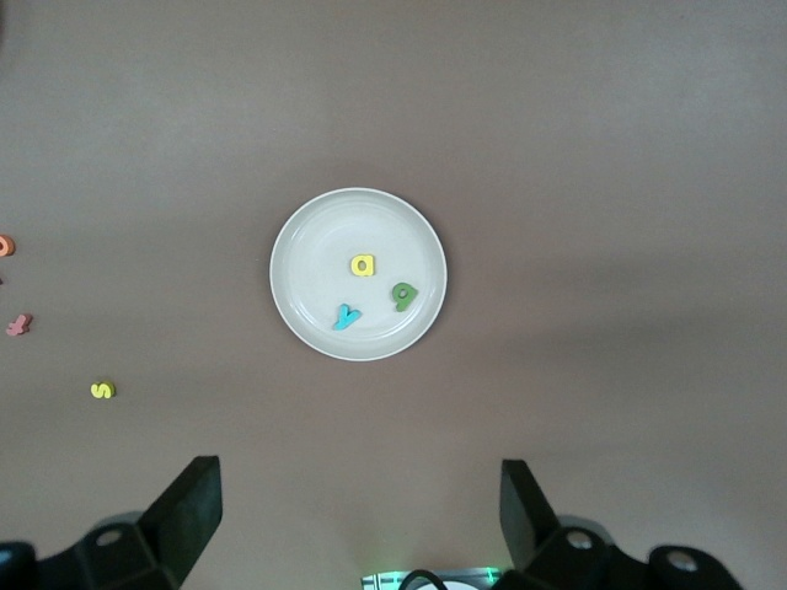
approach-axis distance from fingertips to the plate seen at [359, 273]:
0.39 m
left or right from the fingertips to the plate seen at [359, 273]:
left
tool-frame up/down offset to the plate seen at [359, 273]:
up by 0.04 m
